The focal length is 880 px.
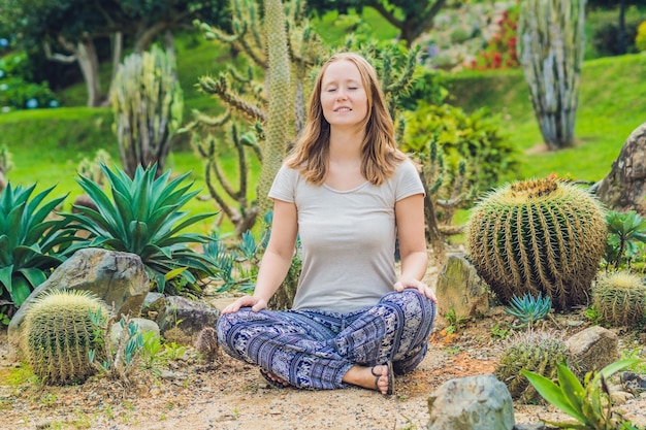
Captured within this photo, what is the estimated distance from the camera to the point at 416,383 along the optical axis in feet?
13.9

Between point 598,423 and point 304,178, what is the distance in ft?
6.15

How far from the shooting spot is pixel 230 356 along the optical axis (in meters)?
4.40

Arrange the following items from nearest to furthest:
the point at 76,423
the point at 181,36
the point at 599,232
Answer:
the point at 76,423, the point at 599,232, the point at 181,36

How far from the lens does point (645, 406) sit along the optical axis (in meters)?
3.67

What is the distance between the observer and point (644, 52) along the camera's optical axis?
17094mm

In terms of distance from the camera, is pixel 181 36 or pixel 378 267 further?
pixel 181 36

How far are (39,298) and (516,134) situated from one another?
10873 mm

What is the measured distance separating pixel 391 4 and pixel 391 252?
1422cm

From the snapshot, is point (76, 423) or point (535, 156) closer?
point (76, 423)

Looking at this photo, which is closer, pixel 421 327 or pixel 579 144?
pixel 421 327

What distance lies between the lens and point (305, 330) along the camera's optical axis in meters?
4.13

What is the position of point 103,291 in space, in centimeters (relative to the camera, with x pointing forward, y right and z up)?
(499, -125, -43)

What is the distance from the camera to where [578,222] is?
194 inches

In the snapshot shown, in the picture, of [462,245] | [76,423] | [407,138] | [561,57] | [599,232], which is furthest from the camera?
[561,57]

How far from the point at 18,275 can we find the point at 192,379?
1660 mm

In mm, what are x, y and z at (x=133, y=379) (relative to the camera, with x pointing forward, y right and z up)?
(4250, -916, -799)

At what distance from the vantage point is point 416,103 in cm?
1209

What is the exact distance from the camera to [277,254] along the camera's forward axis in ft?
14.4

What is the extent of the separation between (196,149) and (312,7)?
28.1 feet

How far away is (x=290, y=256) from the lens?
4.43m

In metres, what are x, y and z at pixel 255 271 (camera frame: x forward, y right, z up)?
(6.35, -0.49, -0.41)

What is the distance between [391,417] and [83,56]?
64.4ft
